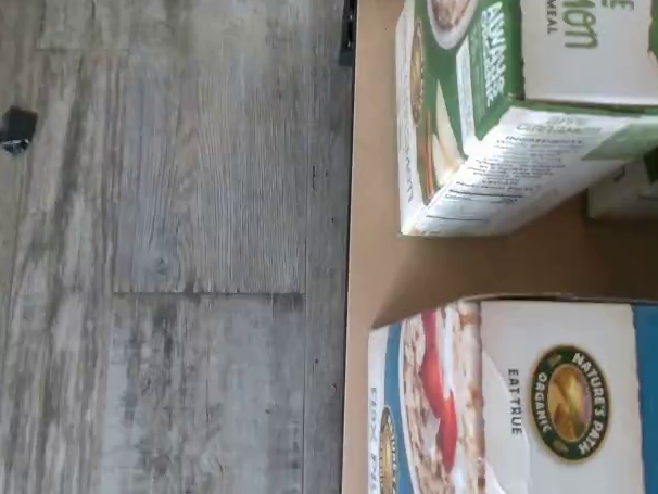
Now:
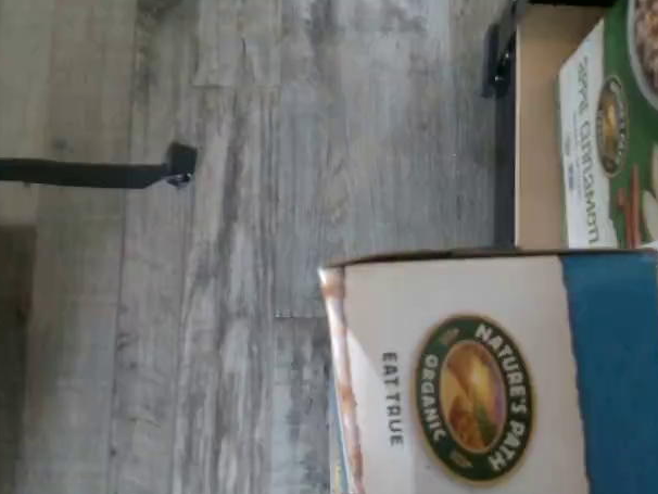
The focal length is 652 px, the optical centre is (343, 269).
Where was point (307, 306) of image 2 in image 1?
[150, 280]
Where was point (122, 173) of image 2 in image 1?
out of view
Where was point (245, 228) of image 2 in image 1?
[85, 197]
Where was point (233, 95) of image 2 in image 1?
[79, 58]
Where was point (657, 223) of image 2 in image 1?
[441, 164]
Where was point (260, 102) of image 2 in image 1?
[106, 65]
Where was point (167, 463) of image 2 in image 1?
out of view
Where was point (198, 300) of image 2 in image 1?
[30, 273]
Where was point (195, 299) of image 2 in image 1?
[28, 272]
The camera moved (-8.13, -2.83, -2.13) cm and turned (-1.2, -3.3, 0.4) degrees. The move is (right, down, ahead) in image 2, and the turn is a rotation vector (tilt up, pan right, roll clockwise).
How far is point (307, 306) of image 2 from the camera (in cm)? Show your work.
Same point in image 1: (150, 280)
Lens distortion: small
With the camera's turn undone = (150, 280) rotated by (1.2, 3.3, -0.4) degrees = (190, 267)
Parallax in x = 190 - 307 = -117 px
Pixels from centre = 190 - 343 = -153 px
Depth = (focal length * move right - pixels from centre * move ahead) / parallax = (652 * (-8.13) - (-153) * (-2.13)) / (-117) = (-5300.76 - 325.89) / (-117) = -5626.65 / (-117) = 48.1 cm
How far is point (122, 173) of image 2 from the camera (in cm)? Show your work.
Same point in image 1: out of view, so can't triangulate
Depth ≈ 50.5 cm
